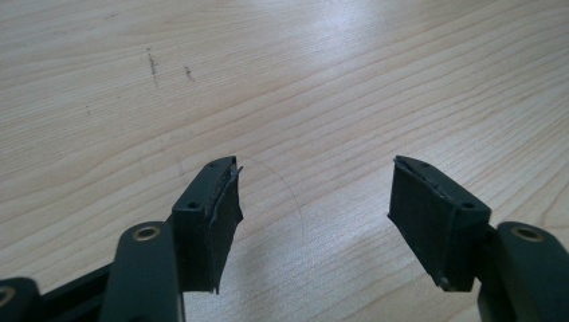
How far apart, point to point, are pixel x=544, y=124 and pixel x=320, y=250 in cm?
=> around 14.0 cm
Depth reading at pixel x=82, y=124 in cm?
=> around 17.1 cm
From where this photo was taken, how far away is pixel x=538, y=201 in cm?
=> around 13.3 cm
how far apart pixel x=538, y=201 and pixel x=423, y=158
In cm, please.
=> around 5.3 cm
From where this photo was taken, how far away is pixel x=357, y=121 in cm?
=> around 16.3 cm
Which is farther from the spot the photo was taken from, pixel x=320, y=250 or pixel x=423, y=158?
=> pixel x=423, y=158
